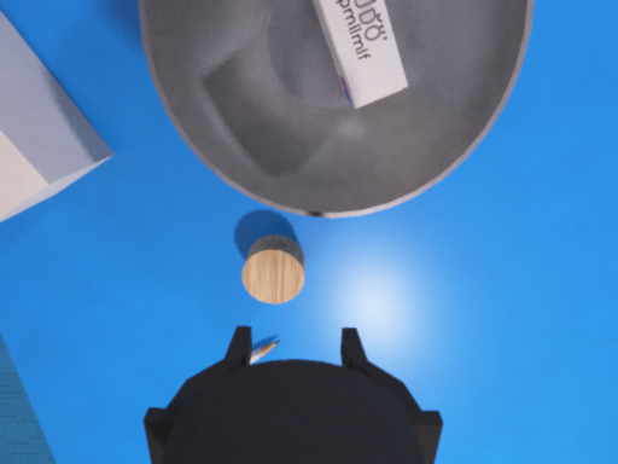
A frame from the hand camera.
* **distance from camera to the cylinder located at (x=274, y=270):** 26 centimetres
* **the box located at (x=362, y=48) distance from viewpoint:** 17 centimetres
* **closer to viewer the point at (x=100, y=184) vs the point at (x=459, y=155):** the point at (x=459, y=155)
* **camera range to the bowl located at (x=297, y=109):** 24 centimetres
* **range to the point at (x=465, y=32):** 20 centimetres
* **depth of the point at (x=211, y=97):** 22 centimetres
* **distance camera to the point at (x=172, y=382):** 34 centimetres
